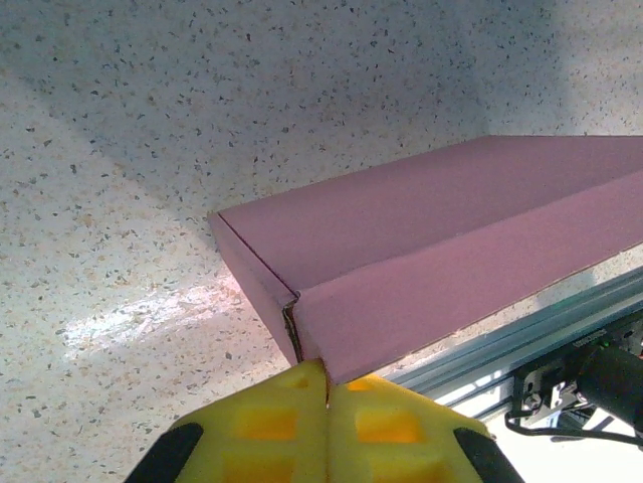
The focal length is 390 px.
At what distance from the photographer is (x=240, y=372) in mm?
245

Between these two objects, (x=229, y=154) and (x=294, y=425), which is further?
(x=229, y=154)

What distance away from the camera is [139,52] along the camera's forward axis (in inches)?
6.93

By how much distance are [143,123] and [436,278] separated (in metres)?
0.15

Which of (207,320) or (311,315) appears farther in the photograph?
(207,320)

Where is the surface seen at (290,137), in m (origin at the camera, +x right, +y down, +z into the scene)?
(-0.017, -0.057, 0.215)

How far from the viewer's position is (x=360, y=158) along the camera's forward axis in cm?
23.7

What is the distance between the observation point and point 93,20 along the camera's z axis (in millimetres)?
166

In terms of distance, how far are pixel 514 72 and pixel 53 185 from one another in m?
0.28

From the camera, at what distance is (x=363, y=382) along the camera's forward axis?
7.9 cm

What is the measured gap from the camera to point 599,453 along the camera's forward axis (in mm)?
489

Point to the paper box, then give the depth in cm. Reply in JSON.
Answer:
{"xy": [451, 230], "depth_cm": 12.0}

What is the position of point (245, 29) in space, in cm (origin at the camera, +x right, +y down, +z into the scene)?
(-3.7, -10.4, 19.1)

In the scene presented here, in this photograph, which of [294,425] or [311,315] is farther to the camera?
[311,315]

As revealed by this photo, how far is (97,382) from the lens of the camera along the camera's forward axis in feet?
0.69

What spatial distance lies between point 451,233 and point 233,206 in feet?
0.43

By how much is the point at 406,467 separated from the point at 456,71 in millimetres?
248

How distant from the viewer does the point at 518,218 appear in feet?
0.40
